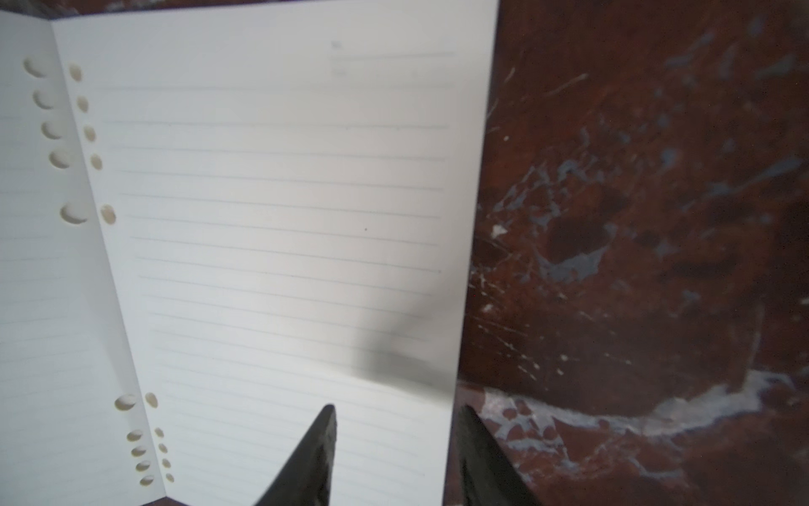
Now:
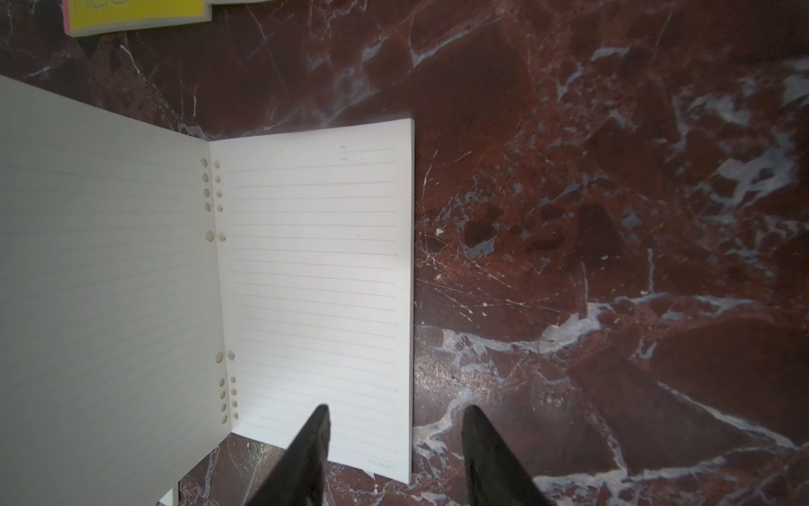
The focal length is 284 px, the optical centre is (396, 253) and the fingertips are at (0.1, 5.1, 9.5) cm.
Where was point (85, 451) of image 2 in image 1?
out of view
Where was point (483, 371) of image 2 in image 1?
[544, 450]
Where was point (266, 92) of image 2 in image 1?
out of view
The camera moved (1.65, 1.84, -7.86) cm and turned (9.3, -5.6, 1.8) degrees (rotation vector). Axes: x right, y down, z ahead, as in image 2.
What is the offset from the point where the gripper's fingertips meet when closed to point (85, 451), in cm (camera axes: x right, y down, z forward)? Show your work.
Same point in image 1: out of view, so can't triangulate
Depth by eye ~ 13.8 cm
Right of the camera ~ -15.1 cm
Down from the camera ~ 9.0 cm
Offset = (right, down, depth) - fingertips = (-15.1, 9.0, 13.8) - (0.1, 5.1, 9.5) = (-15.2, 3.9, 4.3) cm
Is that point where the fingertips would close? no
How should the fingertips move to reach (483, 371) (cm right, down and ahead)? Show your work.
Same point in image 1: (544, 450)
Lens distortion: small
Without the rotation = (544, 450) rotated by (-9.3, 5.6, -1.8) degrees = (616, 538)
Shift in y = 538 - 371 = 167 px
Pixels from centre = 538 - 253 = 285 px
Depth = (focal length * move down - pixels from centre * move ahead) / shift = (284 * 1.84 - 285 * (-7.86)) / 167 = (522.56 - (-2240.1)) / 167 = 2762.66 / 167 = 16.5 cm
Right of the camera ~ 5.1 cm
Down from the camera ~ 6.4 cm
Offset = (right, down, depth) - fingertips = (5.1, 6.4, 16.5) - (0.1, 5.1, 9.5) = (5.0, 1.3, 7.0) cm
Is that point where the fingertips would close? no
